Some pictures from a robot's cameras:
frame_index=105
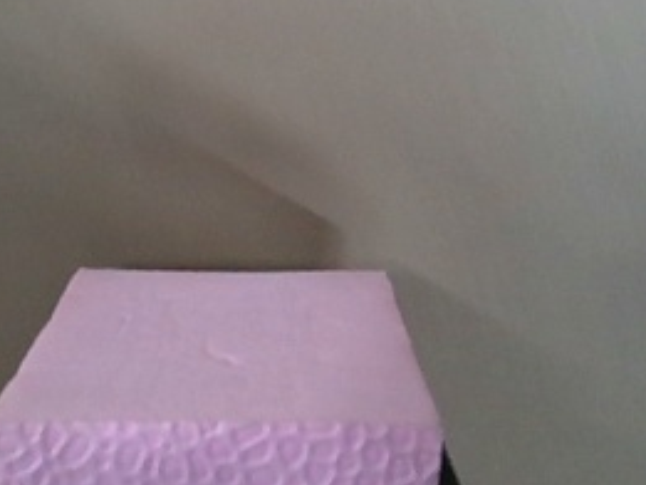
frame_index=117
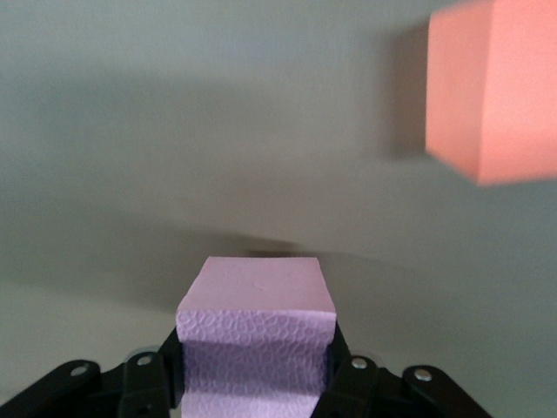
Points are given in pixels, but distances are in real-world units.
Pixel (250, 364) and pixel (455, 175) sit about 0.142 meters from each other.
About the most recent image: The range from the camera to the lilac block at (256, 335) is 0.119 meters.
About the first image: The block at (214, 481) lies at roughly 0.120 meters from the camera.
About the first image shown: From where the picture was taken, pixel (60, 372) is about 0.128 meters away.
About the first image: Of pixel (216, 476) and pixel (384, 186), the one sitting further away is pixel (384, 186).
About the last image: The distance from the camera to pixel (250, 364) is 0.121 meters.
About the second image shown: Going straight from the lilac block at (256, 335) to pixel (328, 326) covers 0.026 meters.
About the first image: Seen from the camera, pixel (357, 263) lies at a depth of 0.196 meters.
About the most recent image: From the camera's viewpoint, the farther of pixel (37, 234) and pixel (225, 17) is pixel (37, 234).
